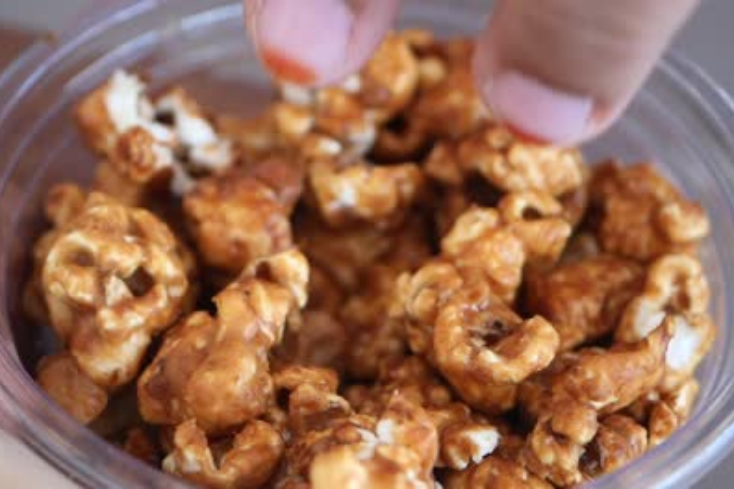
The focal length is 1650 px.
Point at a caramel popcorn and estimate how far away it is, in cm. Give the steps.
Location: (110, 284)
Endpoints: (99, 193), (119, 386)
Span in the image = sqrt((119 - 99)**2 + (386 - 193)**2) = 194 px
Physical span ~ 2.6 cm
Distance = focal length * physical span / span in the image = 1650 * 2.6 / 194 = 22.1 cm
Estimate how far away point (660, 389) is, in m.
0.226
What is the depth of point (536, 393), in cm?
22.1
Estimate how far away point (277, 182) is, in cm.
24.1
